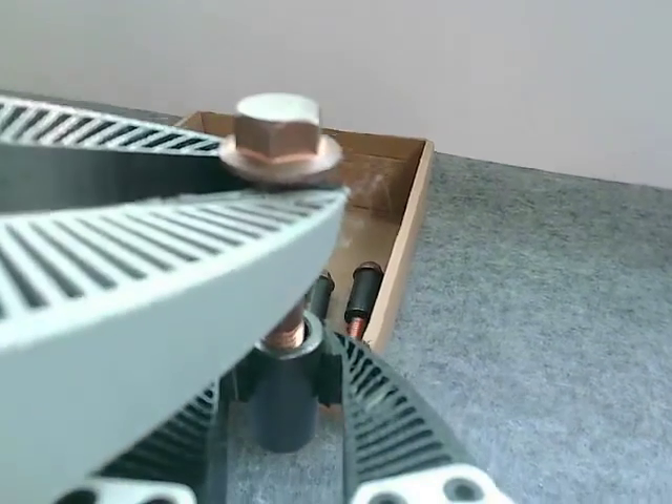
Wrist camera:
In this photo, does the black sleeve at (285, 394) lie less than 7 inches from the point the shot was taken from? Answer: Yep
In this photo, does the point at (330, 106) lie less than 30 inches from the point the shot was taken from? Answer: Yep
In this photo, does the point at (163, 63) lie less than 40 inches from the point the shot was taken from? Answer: Yep
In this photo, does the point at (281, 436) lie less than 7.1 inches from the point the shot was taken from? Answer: Yep
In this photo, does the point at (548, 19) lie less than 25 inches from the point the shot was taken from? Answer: Yep
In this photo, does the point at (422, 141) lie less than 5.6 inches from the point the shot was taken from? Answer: Nope
